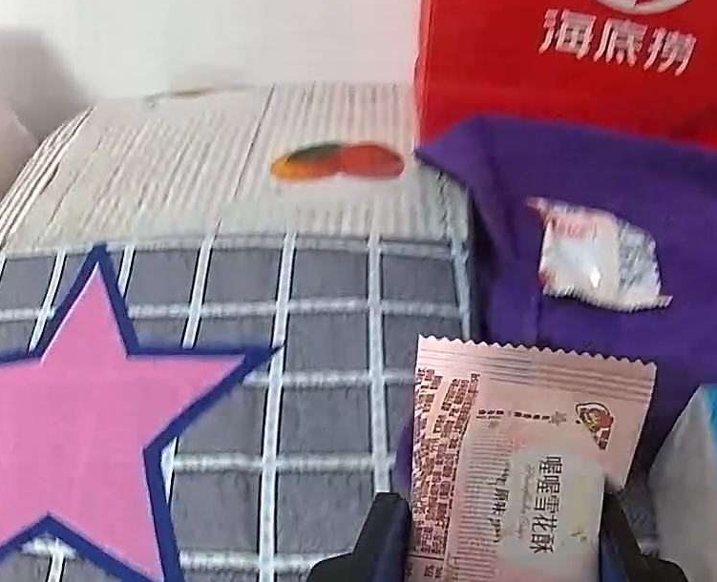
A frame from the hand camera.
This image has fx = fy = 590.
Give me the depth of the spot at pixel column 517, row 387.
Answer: Looks like 10.8cm.
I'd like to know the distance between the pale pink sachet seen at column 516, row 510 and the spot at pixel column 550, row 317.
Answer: About 16.9cm, straight-line.
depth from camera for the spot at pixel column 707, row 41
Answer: The camera is 29.2cm from the spot at pixel column 707, row 41.
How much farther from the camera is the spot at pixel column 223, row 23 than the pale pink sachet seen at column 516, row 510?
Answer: Roughly 31.4cm.
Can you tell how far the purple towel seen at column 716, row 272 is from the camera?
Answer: Around 28.1cm.
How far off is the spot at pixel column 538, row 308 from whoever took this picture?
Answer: 25.4cm from the camera.
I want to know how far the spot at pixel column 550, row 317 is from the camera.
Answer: Somewhere near 25.7cm.
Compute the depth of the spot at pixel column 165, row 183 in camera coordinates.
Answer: The depth is 35.0cm.
